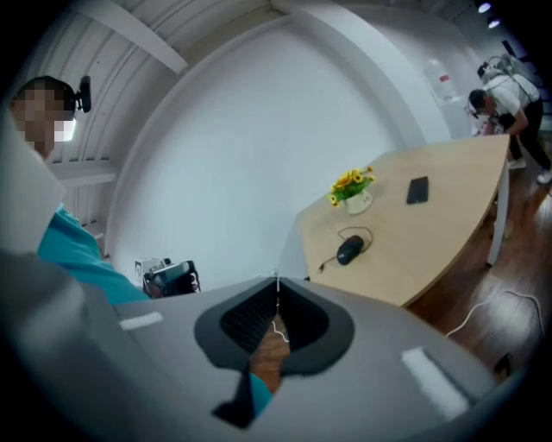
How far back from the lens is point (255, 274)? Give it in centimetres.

139.6 cm

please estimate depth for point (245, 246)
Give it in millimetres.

1297 mm

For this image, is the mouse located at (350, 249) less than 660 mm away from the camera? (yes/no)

Yes

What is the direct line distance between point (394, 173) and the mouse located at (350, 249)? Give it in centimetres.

55.6 cm

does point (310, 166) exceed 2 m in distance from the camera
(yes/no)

No

